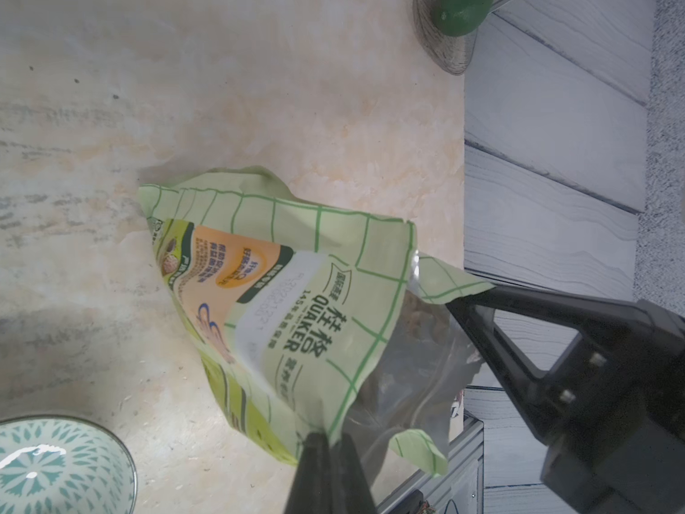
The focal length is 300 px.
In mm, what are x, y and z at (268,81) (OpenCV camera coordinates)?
(-73, -159, 295)

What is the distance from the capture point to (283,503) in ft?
1.09

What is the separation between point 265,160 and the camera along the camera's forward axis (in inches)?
11.68

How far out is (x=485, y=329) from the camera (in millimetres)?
163

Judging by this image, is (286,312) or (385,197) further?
(385,197)

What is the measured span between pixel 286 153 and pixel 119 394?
0.824ft

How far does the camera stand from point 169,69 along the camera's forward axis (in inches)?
9.32

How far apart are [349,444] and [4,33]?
0.962ft

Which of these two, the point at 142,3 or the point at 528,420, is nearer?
the point at 528,420

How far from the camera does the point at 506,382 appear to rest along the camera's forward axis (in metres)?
0.15

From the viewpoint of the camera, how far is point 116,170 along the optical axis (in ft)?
0.71

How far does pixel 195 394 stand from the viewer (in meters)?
0.26

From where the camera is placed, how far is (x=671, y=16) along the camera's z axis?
1.349 feet

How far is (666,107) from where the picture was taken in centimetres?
43.0

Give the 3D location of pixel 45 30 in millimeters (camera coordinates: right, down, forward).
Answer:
(-196, -140, 188)

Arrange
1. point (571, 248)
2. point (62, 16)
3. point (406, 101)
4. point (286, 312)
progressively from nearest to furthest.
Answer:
point (286, 312), point (62, 16), point (406, 101), point (571, 248)

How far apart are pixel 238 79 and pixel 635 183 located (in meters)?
0.54

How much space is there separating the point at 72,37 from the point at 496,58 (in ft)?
1.78

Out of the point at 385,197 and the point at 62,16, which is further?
the point at 385,197

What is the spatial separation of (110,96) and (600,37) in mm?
585

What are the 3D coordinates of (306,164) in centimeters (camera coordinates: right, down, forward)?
(-4.0, -9.3, 32.8)

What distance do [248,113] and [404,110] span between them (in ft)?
0.76

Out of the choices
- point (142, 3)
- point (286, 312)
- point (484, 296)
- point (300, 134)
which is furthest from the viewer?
point (300, 134)
